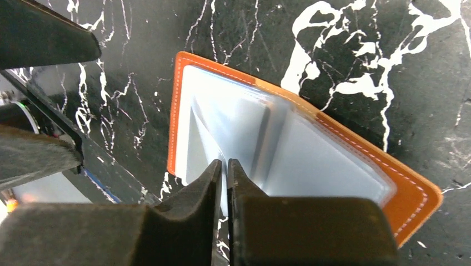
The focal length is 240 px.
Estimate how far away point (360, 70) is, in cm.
11.1
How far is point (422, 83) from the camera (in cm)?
10.1
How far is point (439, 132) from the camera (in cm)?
10.4
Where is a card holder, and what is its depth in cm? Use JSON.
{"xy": [241, 120], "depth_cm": 14.5}
